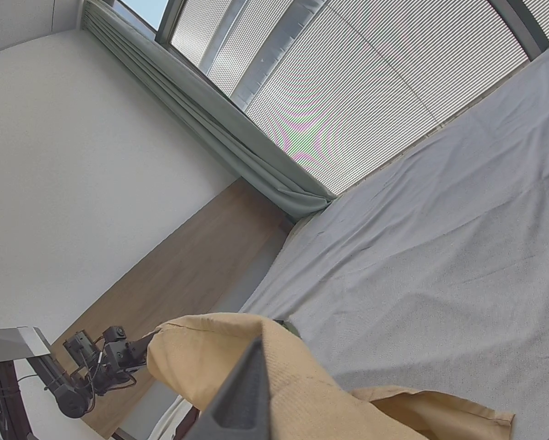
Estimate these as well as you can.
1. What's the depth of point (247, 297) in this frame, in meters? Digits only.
1.180
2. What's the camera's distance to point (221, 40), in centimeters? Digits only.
118.4
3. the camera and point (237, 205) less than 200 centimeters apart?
Yes
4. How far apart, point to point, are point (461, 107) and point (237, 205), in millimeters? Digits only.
1291
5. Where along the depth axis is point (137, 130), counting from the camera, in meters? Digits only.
1.287
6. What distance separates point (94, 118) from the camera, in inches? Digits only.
45.4
